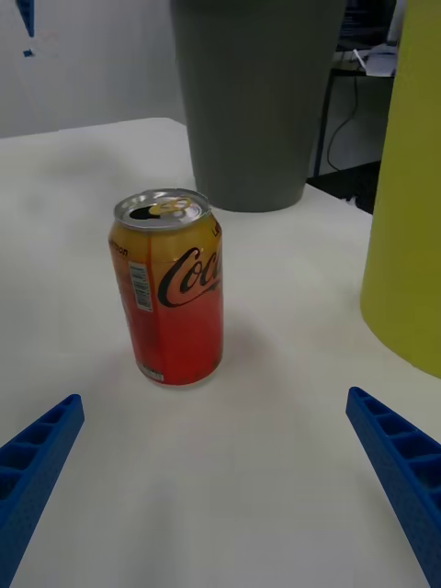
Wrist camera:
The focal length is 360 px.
A straight line from the can @ (169, 289) to the spot at (275, 524) would be 13 centimeters long.
The actual distance between the spot at (277, 425) and the spot at (378, 121) is close to 277 centimeters.
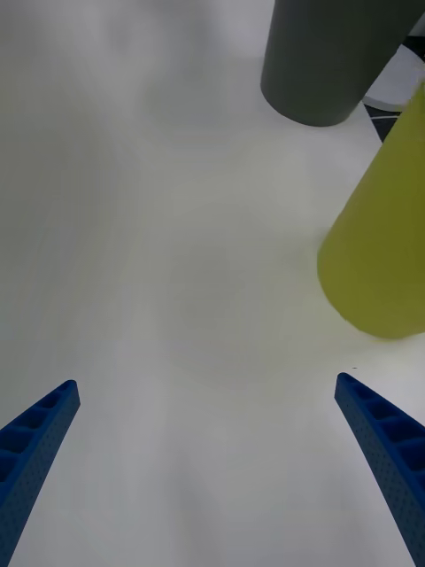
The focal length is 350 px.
A straight line from the spot at (297, 284) to the gray bin @ (327, 62) would be 29 centimeters long.
The actual distance between the spot at (255, 96) and the spot at (34, 259) is close to 42 centimeters.
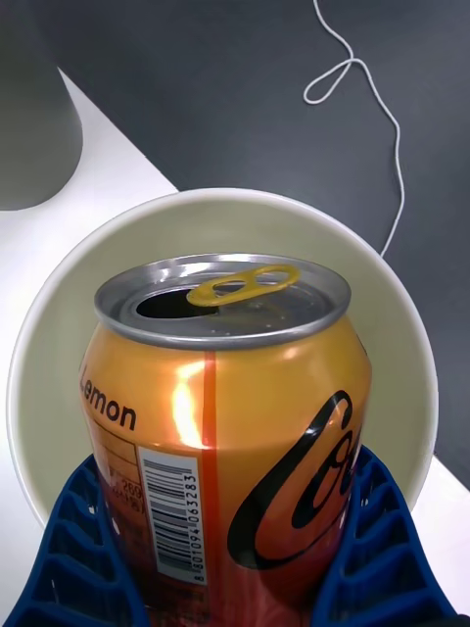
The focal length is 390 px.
A straight line from the spot at (76, 340) to the spot at (15, 163) would be 21 centimeters long.
The actual distance between the spot at (384, 341) and the spot at (22, 274) is close to 38 centimeters.
